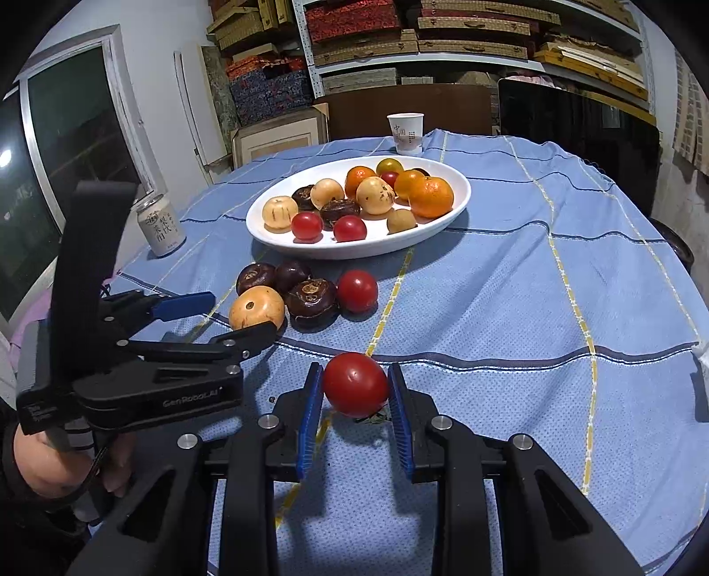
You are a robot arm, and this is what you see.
Q1. The red tomato @ (357, 291) — how wide is it in reality?
A1. 2.9 cm

Q2. Which is at less depth: the drink can @ (161, 226) or the tan round fruit @ (257, 308)?
A2. The tan round fruit

Q3. distance from camera to the paper cup @ (406, 133)?
A3. 45.0 cm

Q4. What's the depth to the red tomato @ (357, 291)?
A4. 18.7 cm

Q5. Can you estimate how far the red tomato @ (357, 291) is from the tan round fruit @ (257, 308)?
A5. 7.2 cm

